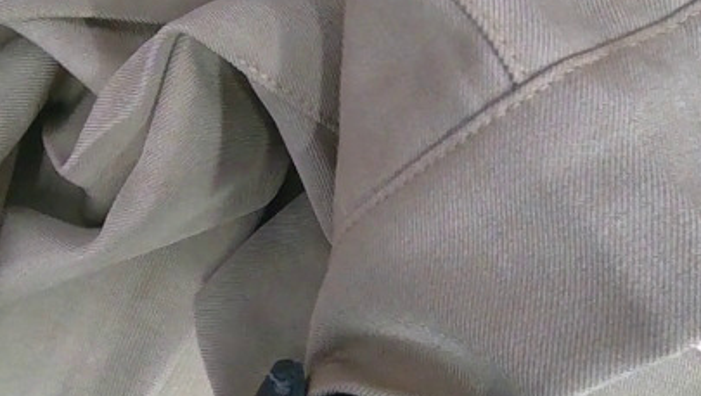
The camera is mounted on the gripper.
| estimated depth of the folds at (106, 144) | 15.6cm |
| farther from lens, the point at (341, 42) or the point at (610, 263) | the point at (341, 42) |
| depth order the point at (26, 236) vs the point at (644, 325) - farther | the point at (26, 236) |
| viewer distance to the point at (132, 199) | 15.9cm |
